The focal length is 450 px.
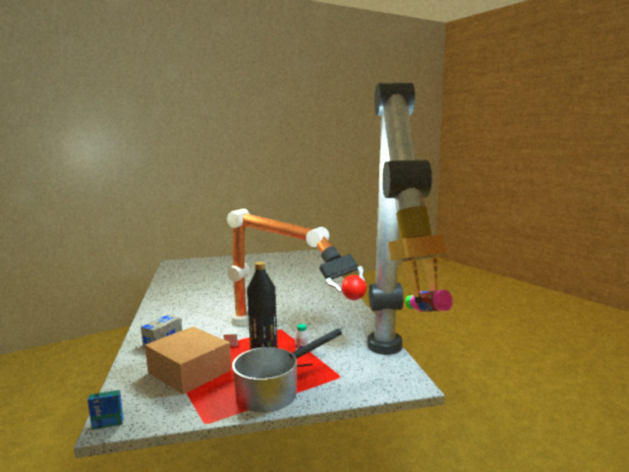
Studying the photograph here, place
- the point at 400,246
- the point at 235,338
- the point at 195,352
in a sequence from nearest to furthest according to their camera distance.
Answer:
the point at 400,246 < the point at 195,352 < the point at 235,338

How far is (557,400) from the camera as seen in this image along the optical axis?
2397mm

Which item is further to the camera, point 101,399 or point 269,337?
point 269,337

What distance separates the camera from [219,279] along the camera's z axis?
2.186m

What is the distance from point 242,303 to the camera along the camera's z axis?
164.3cm

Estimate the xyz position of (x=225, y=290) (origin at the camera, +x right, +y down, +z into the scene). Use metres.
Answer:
(-0.403, 0.247, 2.033)

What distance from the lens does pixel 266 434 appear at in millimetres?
2172

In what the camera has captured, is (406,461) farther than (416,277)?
Yes

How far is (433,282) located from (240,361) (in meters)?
0.576

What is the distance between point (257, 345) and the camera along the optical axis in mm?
1360

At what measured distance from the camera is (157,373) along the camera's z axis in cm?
129.6

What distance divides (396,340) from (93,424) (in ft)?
2.886

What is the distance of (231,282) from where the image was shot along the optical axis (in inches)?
84.24

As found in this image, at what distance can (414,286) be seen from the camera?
98.4 centimetres

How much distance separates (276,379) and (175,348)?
1.148 ft

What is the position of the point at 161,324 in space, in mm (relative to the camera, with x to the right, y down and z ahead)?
(-511, 294, 1500)

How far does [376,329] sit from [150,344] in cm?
69.3
